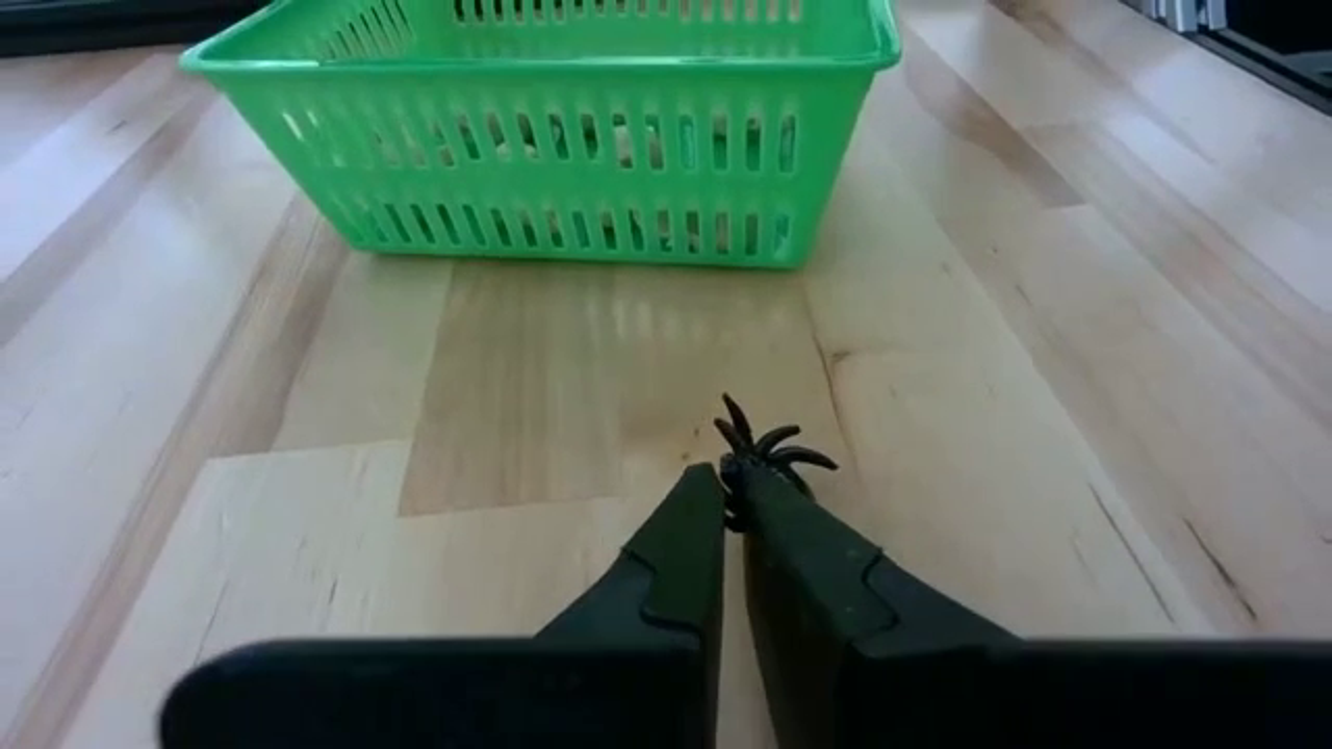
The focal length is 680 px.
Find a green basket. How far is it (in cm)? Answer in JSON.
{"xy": [492, 127], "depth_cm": 14.6}
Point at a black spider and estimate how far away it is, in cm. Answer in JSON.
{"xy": [737, 429], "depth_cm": 13.5}
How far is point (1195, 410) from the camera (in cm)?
13.4
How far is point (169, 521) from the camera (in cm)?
12.9
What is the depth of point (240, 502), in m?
0.131
